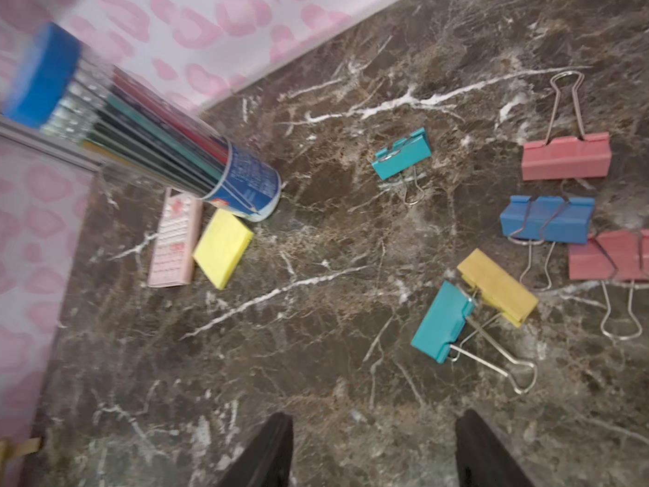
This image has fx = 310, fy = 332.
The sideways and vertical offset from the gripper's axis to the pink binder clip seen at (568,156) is 13.2 cm right and 4.9 cm up.
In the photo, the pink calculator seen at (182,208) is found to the left of the gripper.
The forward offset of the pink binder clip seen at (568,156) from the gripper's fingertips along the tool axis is 15.2 cm.
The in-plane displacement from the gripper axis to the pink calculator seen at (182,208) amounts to 26.2 cm left and 5.3 cm down.
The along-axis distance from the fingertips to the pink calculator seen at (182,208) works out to 34.7 cm.
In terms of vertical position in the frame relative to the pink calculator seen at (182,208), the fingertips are further down.
